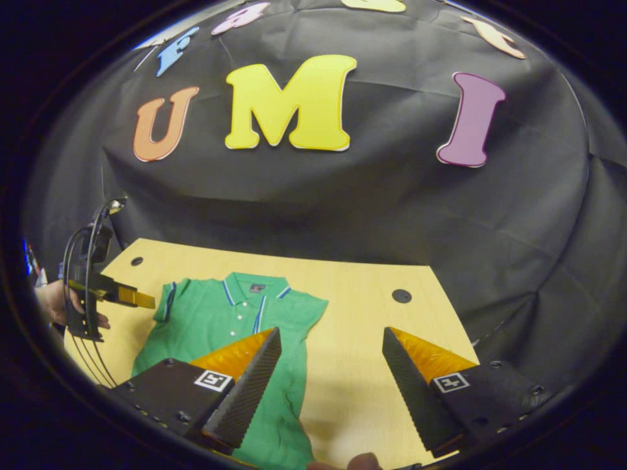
> Which of the surface at 333,149 and the surface at 315,346 is the camera farther from?
the surface at 333,149
> please estimate depth for the shirt seen at 221,326
(Unit: cm)
around 36.8 cm
> Estimate the distance from the camera to the surface at 368,98. (Unit: cm)
around 36.9 cm
> Taking the surface at 479,366 as the closer one, how much farther is the surface at 313,108? (Unit: cm)
around 35.3 cm
> Guess how far the surface at 360,223 is from the lens. (Unit: cm)
around 56.6 cm
